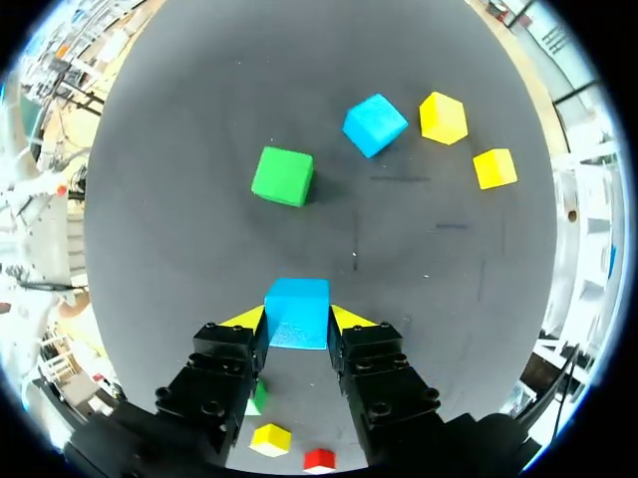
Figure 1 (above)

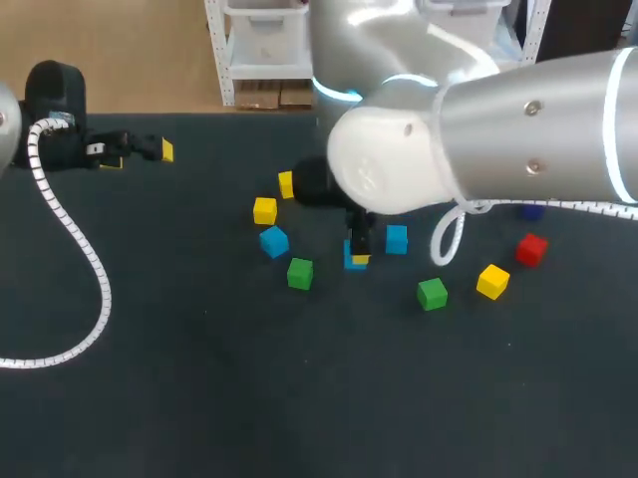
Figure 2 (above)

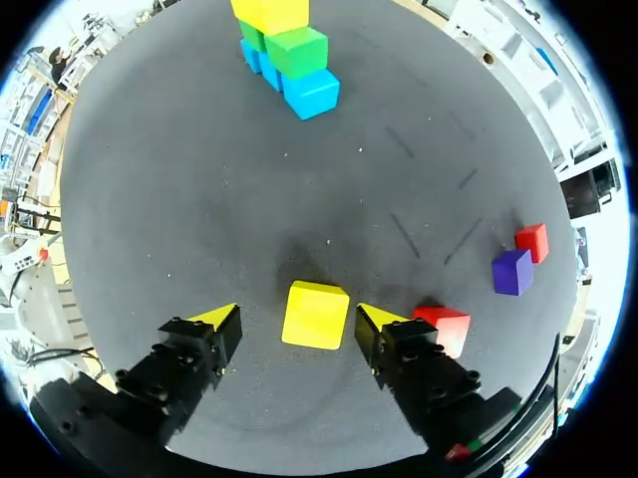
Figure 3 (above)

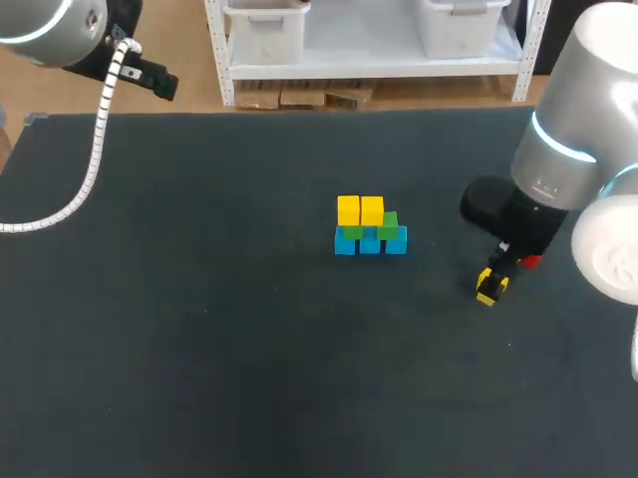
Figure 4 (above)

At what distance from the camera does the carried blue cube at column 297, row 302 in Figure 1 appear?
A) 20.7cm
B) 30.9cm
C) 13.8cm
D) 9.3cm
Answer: D
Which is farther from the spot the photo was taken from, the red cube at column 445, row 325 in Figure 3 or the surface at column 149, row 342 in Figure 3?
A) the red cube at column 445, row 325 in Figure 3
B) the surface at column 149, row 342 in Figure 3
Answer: B
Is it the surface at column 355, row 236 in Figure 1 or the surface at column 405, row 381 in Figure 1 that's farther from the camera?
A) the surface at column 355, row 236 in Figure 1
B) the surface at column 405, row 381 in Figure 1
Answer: A
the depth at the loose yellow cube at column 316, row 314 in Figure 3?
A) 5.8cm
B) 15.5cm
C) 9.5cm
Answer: C
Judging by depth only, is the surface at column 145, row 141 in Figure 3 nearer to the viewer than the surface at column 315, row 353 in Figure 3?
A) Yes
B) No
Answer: B
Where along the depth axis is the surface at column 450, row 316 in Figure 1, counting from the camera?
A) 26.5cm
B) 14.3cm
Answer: B
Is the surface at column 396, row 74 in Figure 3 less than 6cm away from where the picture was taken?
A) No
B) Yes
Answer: A
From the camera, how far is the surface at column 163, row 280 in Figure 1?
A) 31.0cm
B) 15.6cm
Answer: B
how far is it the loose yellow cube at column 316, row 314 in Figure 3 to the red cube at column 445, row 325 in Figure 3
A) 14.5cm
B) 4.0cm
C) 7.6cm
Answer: C
